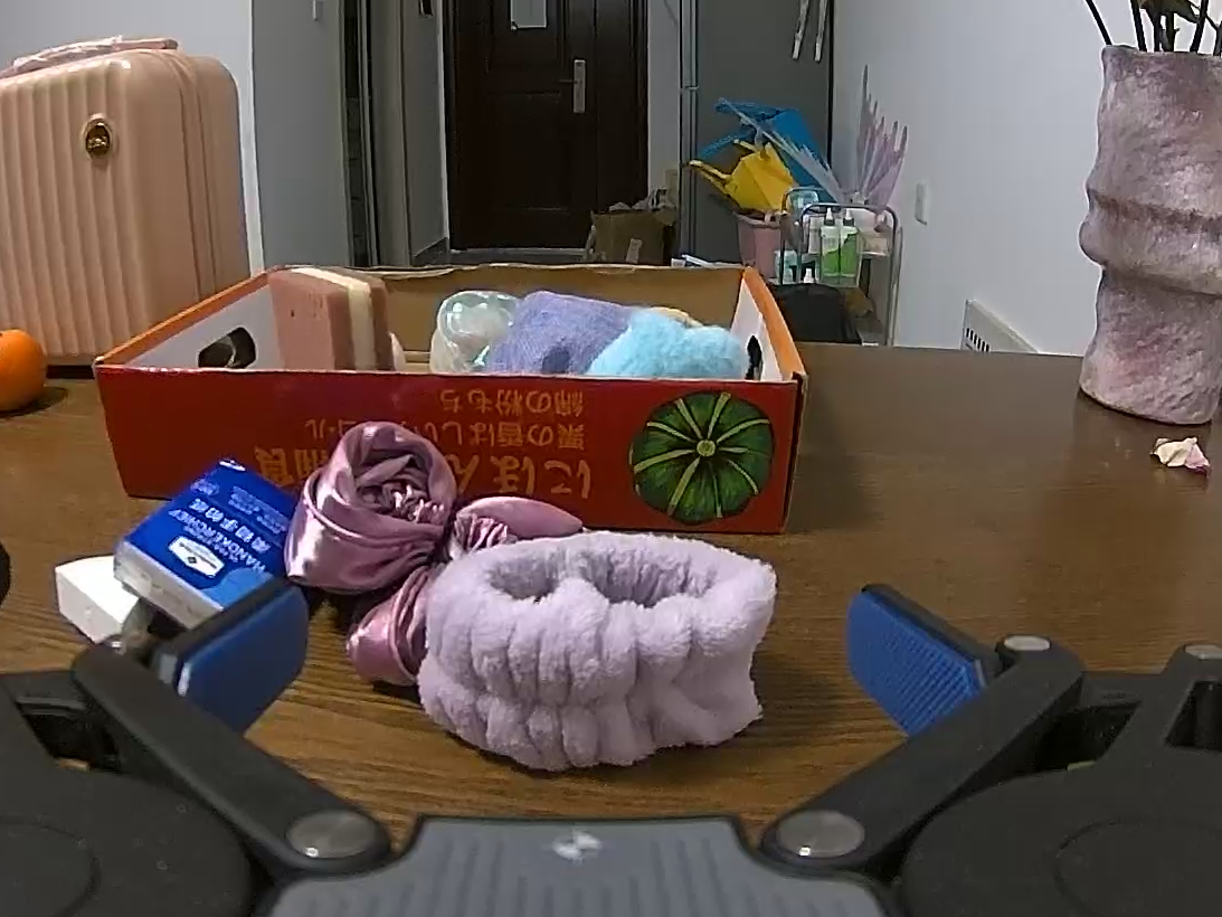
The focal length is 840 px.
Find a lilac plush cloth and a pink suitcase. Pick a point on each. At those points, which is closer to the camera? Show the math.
Lilac plush cloth: at (580, 650), depth: about 19.8 cm
Pink suitcase: at (65, 195), depth: about 49.9 cm
Depths: 19.8 < 49.9
Closer to the camera: lilac plush cloth
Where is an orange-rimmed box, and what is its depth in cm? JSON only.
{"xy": [624, 453], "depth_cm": 33.7}
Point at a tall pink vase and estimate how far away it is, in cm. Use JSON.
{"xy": [1171, 226], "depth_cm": 40.7}
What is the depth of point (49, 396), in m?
0.518
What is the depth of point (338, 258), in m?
3.466
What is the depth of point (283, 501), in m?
0.313
